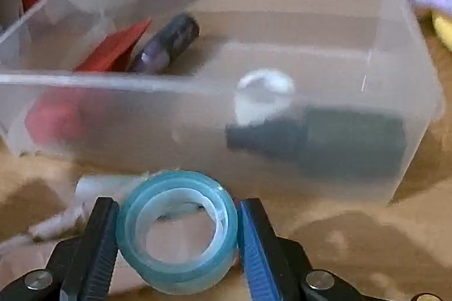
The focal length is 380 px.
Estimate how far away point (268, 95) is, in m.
0.15
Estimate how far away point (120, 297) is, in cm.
17.1
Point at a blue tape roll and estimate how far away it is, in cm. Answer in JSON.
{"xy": [159, 195], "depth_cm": 12.3}
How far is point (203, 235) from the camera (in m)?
0.15
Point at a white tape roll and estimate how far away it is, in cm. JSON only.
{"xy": [264, 94], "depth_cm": 15.1}
